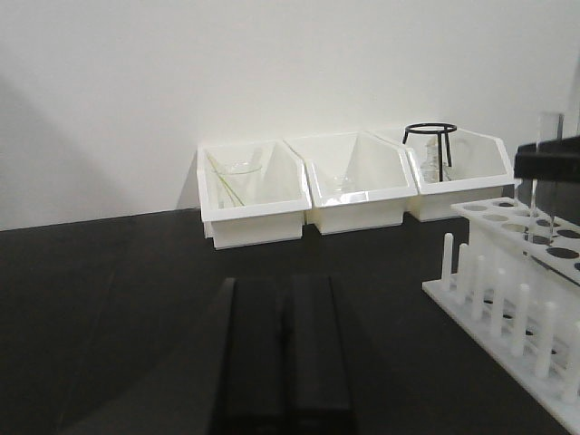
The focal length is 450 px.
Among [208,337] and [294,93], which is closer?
[208,337]

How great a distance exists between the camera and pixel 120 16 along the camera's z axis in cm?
72.6

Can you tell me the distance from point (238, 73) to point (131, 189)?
0.284 metres

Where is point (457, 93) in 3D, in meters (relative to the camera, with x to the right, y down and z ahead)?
(0.342, -0.202, 0.869)

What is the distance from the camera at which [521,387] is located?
0.358 m

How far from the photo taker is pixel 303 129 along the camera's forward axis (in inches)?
32.92

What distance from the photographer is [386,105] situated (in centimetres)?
85.1

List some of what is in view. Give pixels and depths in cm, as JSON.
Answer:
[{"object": "rack", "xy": [461, 209], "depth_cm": 47.2}]

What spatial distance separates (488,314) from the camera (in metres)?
0.437

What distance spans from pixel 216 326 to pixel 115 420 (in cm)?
3.1

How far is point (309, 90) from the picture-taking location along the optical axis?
0.816m

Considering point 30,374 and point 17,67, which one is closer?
point 30,374

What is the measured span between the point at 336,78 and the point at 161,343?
0.565m

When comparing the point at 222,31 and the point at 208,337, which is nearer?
the point at 208,337

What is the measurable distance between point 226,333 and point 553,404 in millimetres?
347

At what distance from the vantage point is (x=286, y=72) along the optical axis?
0.799 m

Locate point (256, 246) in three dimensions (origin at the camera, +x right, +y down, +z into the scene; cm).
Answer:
(-3.3, 7.0, 65.2)

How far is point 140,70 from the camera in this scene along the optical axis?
29.73 inches
